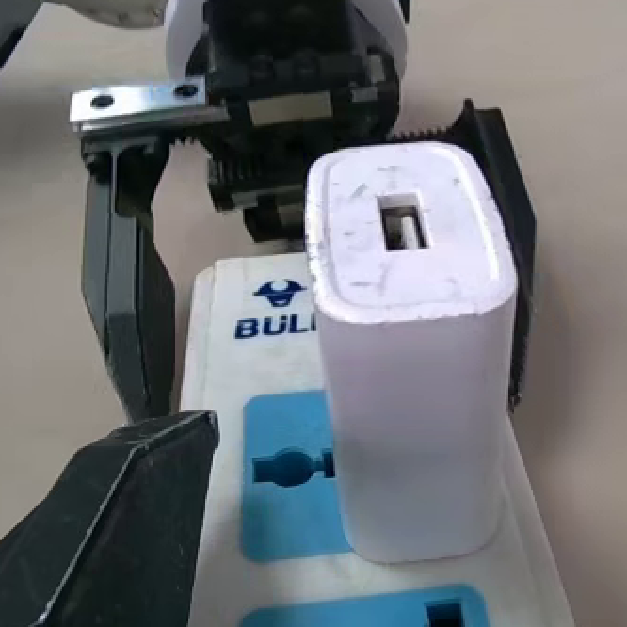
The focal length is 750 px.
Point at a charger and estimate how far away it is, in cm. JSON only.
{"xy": [409, 353], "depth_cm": 9.0}
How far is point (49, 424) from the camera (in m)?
0.173
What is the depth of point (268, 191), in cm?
18.9
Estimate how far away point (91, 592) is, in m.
0.062
